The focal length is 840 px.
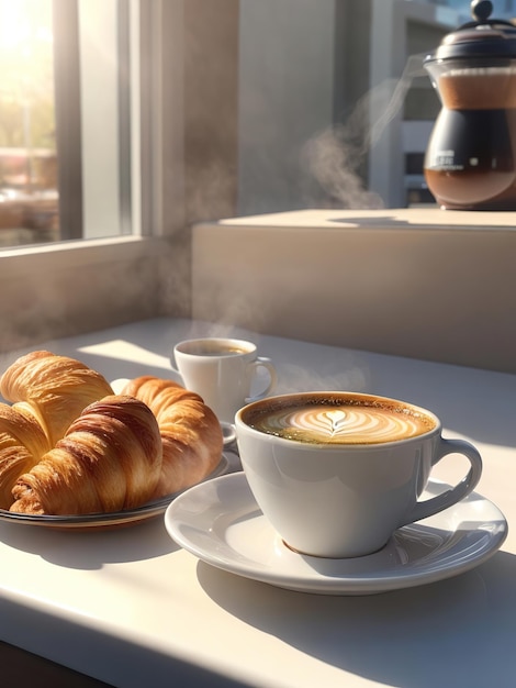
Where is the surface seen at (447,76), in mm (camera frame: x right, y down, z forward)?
(299, -422, 1333)

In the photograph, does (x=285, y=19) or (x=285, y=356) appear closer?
(x=285, y=356)

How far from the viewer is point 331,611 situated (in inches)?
19.1

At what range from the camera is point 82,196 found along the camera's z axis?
6.15 ft

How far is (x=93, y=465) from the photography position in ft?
1.82

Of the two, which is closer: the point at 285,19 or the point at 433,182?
the point at 433,182

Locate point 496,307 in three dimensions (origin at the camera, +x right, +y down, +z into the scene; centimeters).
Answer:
(33, -5, 118)

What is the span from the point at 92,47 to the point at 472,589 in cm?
142

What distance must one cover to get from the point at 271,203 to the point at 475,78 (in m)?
3.59

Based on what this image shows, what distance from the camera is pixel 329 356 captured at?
127cm

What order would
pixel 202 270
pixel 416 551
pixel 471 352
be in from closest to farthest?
pixel 416 551 → pixel 471 352 → pixel 202 270

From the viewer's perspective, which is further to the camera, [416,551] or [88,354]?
[88,354]

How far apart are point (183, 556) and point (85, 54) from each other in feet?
4.49

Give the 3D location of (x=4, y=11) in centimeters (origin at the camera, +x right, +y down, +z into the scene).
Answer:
(-85, -112, 284)

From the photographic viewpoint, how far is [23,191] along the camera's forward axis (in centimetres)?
394

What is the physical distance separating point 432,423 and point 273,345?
0.82 meters

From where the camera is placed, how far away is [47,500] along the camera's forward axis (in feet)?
1.82

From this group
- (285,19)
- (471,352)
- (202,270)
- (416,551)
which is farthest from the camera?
(285,19)

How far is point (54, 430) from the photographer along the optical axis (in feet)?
2.19

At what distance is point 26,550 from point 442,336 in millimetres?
811

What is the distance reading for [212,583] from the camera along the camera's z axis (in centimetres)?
52

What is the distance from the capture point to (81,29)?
165cm

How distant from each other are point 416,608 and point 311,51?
16.5 feet
